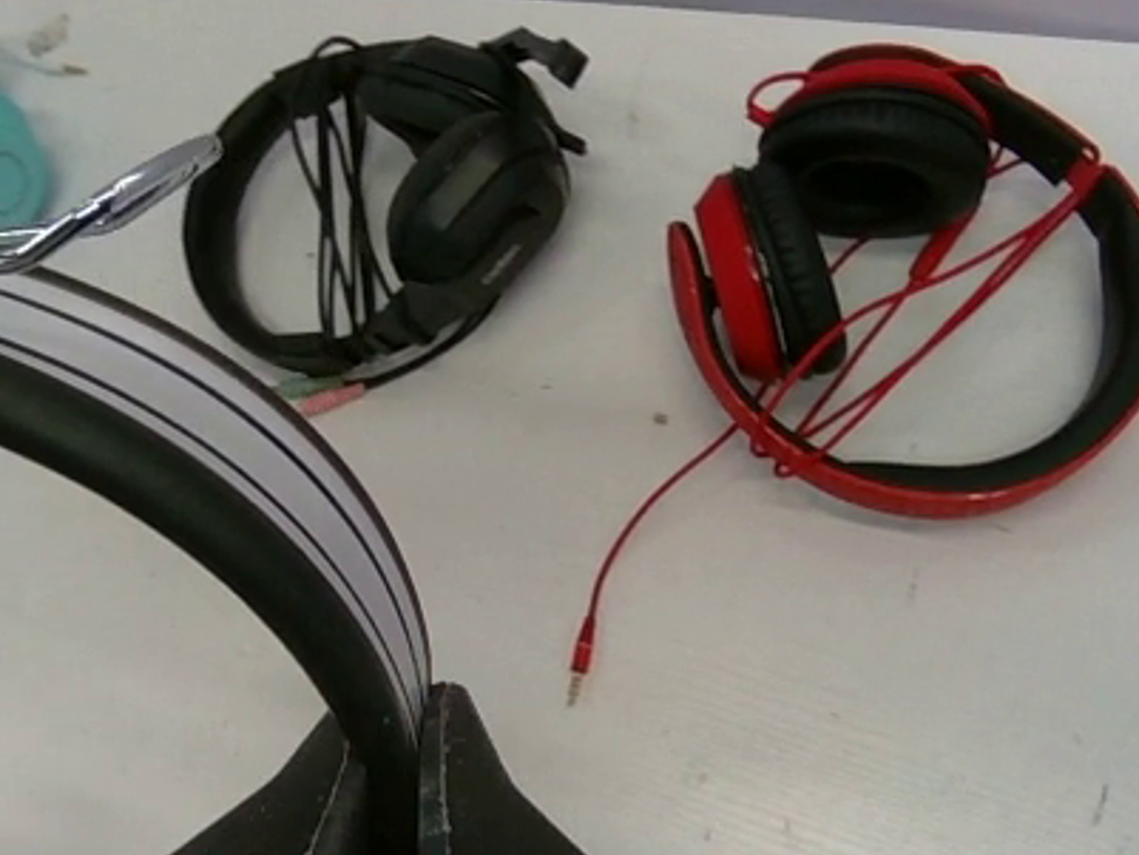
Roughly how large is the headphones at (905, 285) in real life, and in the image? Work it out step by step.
Physical size ≈ 17.2 cm
Endpoints: (735, 168), (1118, 433)
Apparent size = sqrt((1118 - 735)^2 + (433 - 168)^2) = 466 px
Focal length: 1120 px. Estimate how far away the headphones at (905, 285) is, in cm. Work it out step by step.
Distance = focal length * physical size / apparent size = 1120 * 17.2 / 466 = 41.3 cm
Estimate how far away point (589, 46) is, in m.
0.562
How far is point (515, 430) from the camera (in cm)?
51.2
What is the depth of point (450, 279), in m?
0.492
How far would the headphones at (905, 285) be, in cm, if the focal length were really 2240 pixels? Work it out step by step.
Distance = focal length * physical size / apparent size = 2240 * 17.2 / 466 = 82.7 cm
